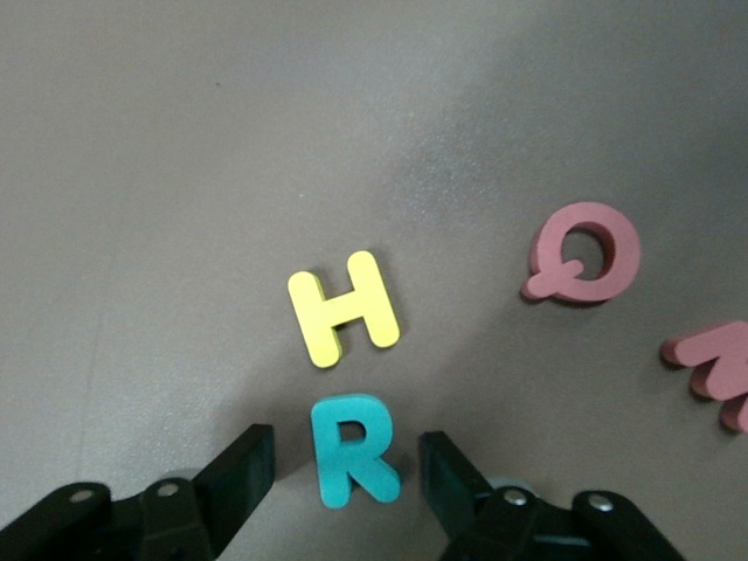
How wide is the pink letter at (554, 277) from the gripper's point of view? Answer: 34 mm
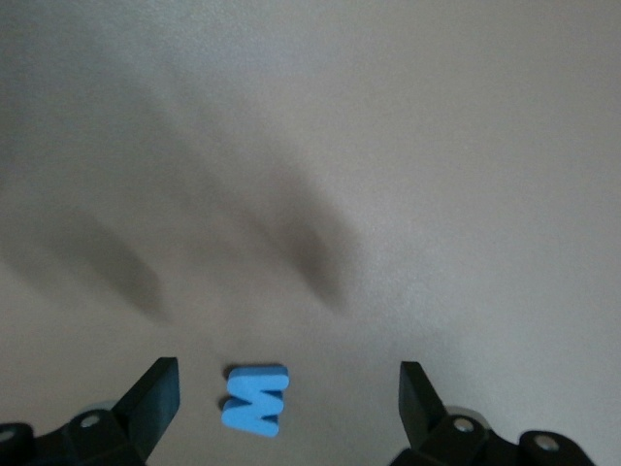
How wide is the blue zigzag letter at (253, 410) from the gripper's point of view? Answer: 29 mm
